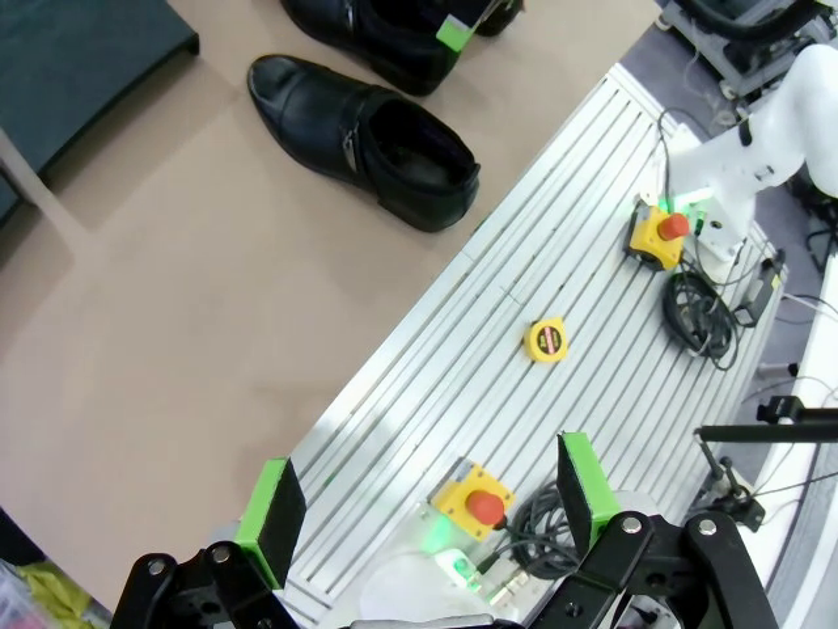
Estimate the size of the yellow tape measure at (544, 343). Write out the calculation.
Physical size ~ 5.7 cm
Opposite edges: (541, 320), (548, 362)
Apparent size = sqrt((548 - 541)**2 + (362 - 320)**2) = 43 px
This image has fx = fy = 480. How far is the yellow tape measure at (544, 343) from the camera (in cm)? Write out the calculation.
Depth = focal length * physical size / apparent size = 480 * 5.7 / 43 = 63.6 cm
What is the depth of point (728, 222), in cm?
68.6
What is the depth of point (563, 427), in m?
0.654
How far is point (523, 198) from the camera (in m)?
0.677
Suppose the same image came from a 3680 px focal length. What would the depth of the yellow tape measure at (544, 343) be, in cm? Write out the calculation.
Depth = focal length * physical size / apparent size = 3680 * 5.7 / 43 = 487.8 cm
